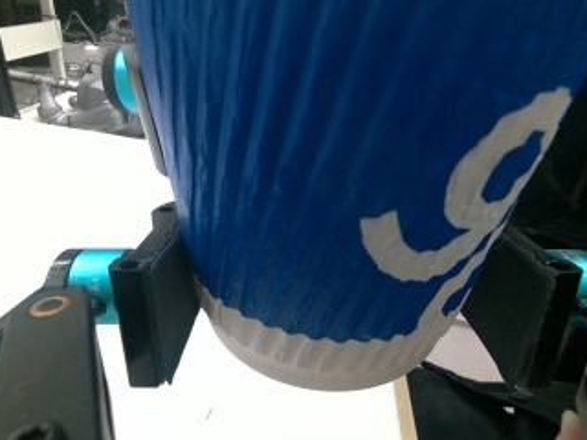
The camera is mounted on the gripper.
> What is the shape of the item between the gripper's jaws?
It is round and tapers toward the bottom.
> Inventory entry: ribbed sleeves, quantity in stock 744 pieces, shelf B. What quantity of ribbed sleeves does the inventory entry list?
744 pieces
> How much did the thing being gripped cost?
I can't tell its price from the photo.
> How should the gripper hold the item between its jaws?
Squeeze it gently and keep it upright so that it doesn't get crushed or spill anything it may hold.
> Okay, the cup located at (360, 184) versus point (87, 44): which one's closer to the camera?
From the camera's viewpoint, the closer of the cup located at (360, 184) and point (87, 44) is the cup located at (360, 184).
